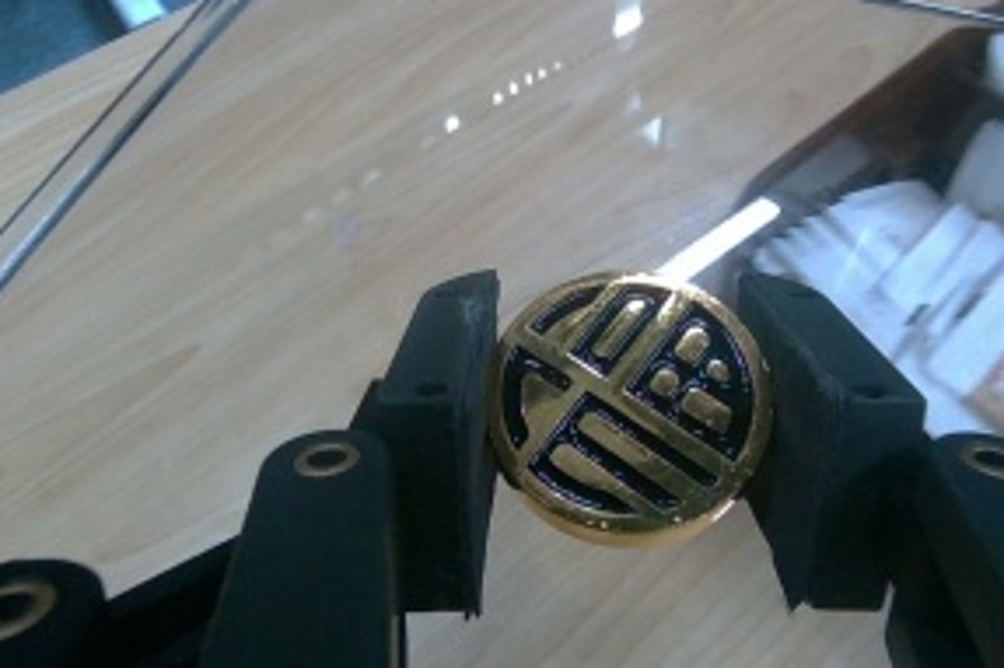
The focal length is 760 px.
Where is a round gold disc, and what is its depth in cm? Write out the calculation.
Pixel: (631, 389)
Edges: (629, 278), (629, 543)
Span in pixels = 543 − 278 = 265 px
Real span ≈ 3.4 cm
Depth = focal length × real span ÷ span in pixels = 760 × 3.4 ÷ 265 = 9.8 cm
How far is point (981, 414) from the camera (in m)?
0.198
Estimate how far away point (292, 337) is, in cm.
27.1
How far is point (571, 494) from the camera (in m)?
0.088
